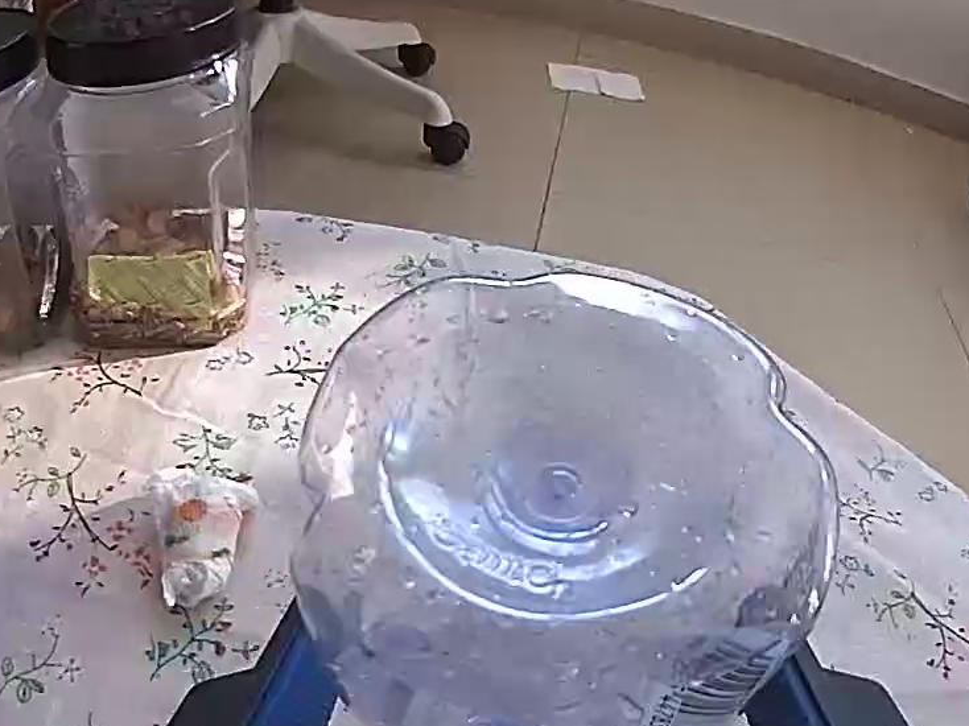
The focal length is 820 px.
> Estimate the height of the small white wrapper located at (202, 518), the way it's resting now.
2.6 cm
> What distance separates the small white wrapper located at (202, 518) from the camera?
28.1 cm
